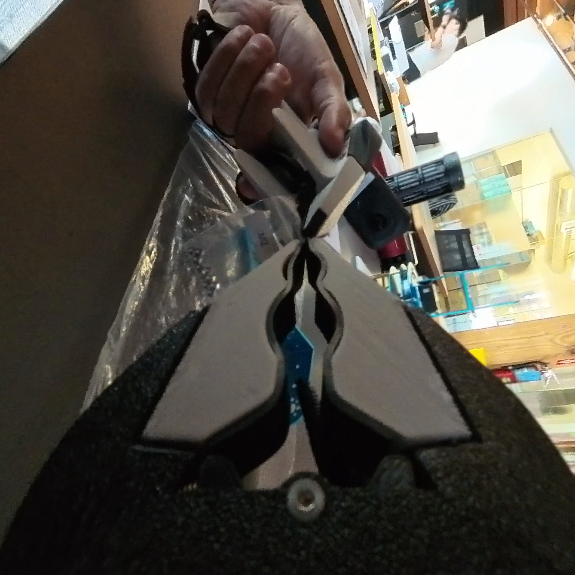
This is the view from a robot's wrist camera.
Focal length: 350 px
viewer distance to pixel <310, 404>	27.8 centimeters.
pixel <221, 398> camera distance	7.3 centimeters.
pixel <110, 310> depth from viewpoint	17.1 centimeters.
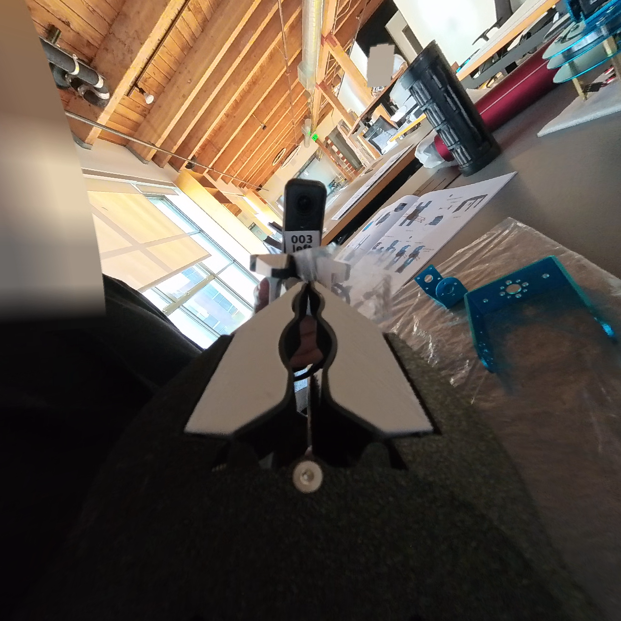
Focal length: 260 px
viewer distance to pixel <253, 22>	376.3 centimeters.
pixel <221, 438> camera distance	6.3 centimeters.
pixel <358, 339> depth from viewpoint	9.3 centimeters.
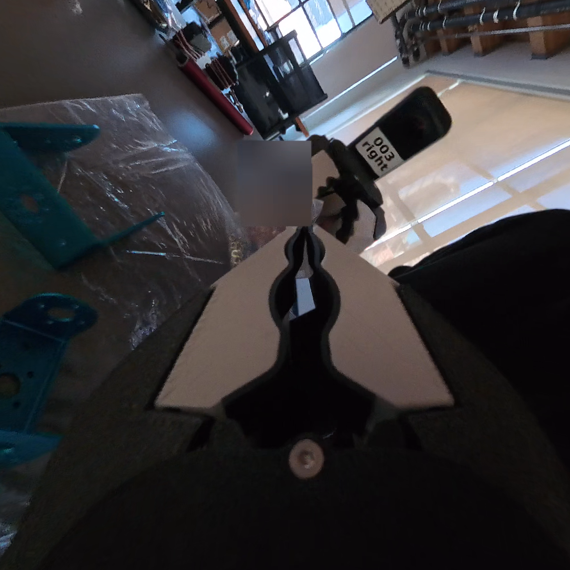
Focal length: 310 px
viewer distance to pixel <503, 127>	263.4 centimeters.
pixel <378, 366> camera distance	7.2 centimeters.
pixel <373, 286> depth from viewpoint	9.4 centimeters.
